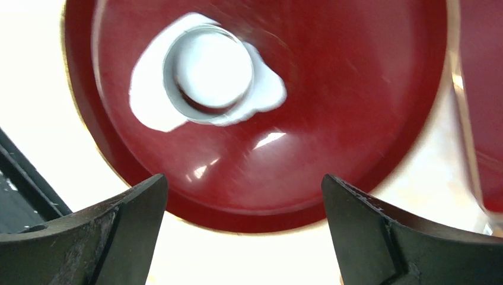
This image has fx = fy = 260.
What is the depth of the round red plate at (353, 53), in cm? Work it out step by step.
Physical size ≈ 29.0 cm
Edge pixels: (82, 116), (426, 116)
Size in the image = 426 - 82 = 344 px
Distance = focal length * physical size / size in the image = 260 * 29.0 / 344 = 21.9 cm
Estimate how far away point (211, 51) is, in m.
0.212
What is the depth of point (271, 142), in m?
0.241
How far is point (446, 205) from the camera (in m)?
0.261
